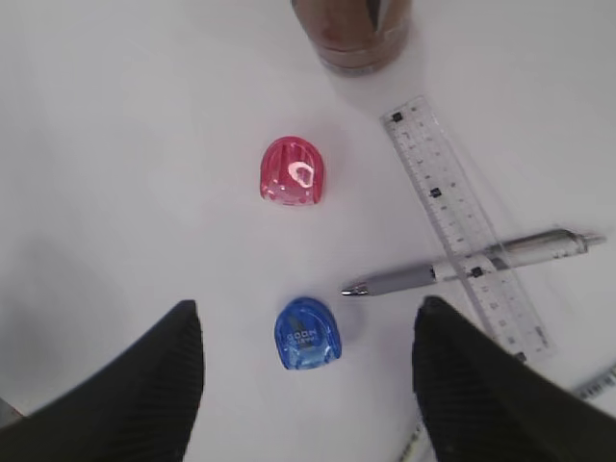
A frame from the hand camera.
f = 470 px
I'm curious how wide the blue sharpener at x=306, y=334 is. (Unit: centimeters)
4 cm

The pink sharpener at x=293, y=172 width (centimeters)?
4 cm

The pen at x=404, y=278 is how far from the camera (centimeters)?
28 cm

